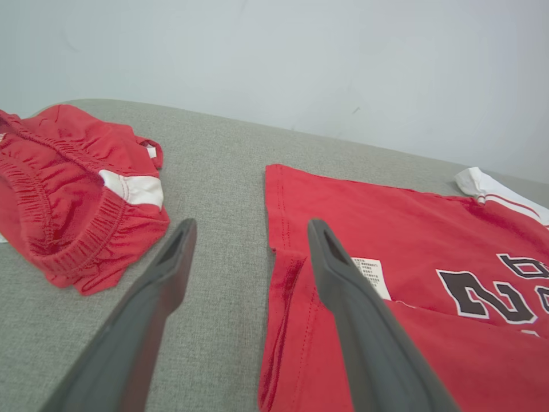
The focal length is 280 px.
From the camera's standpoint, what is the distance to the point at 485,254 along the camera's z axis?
0.895ft

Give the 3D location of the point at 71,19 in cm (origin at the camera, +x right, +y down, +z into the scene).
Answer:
(-35.1, -32.6, 43.1)

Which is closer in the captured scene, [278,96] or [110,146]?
[110,146]

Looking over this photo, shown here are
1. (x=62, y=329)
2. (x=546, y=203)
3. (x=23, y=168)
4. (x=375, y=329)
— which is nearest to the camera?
(x=375, y=329)

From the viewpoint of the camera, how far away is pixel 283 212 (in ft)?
0.808

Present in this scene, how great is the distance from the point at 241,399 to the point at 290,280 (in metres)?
0.075

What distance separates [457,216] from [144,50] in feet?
1.791

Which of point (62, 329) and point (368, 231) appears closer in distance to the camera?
point (62, 329)

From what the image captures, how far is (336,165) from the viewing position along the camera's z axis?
1.130 feet

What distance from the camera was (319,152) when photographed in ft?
1.214

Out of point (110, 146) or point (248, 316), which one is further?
point (110, 146)

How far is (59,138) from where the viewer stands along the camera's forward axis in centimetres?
20.6

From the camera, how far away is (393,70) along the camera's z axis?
21.36 inches

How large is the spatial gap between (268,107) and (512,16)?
465 millimetres

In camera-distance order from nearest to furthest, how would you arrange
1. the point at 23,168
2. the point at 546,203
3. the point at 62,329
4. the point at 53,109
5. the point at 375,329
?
the point at 375,329 < the point at 62,329 < the point at 23,168 < the point at 53,109 < the point at 546,203

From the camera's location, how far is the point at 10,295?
0.488 ft

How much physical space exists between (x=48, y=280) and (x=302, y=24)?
51.9 centimetres

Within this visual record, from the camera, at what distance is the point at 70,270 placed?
0.146 metres

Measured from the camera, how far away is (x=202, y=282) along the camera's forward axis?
0.602 ft

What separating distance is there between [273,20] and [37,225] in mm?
481

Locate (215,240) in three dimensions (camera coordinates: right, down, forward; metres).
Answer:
(-0.045, 0.026, 0.210)

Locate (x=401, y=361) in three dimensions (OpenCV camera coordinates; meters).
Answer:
(0.026, 0.032, 0.059)
